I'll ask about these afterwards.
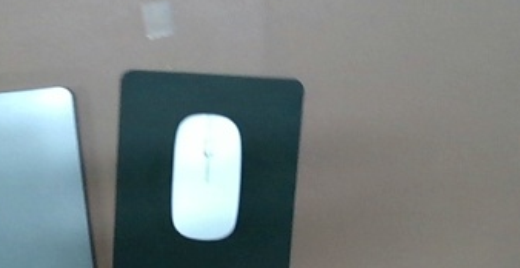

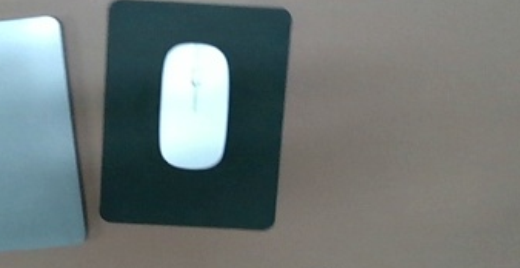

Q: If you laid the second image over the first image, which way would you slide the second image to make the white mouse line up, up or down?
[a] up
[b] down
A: b
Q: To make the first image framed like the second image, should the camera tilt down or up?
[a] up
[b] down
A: b
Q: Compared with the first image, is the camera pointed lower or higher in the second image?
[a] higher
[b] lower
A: b
